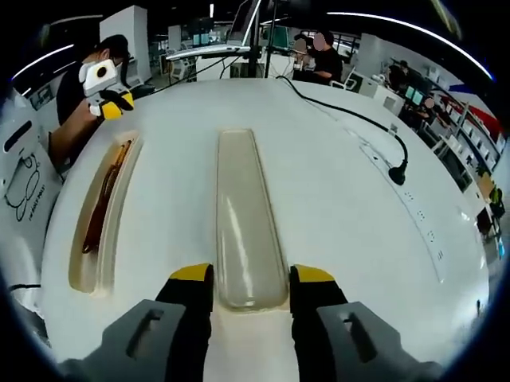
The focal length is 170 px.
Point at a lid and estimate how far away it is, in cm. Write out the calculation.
Location: (248, 215)
Endpoints: (216, 222), (273, 218)
Span in pixels = sqrt((273 - 216)**2 + (222 - 218)**2) = 57 px
Actual span ~ 5.1 cm
Distance from the camera = focal length * actual span / span in pixels = 170 * 5.1 / 57 = 15.2 cm
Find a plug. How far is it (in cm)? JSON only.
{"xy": [396, 171], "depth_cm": 21.1}
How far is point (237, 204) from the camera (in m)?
0.155
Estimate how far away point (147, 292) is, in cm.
10.2
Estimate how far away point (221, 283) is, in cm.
10.8
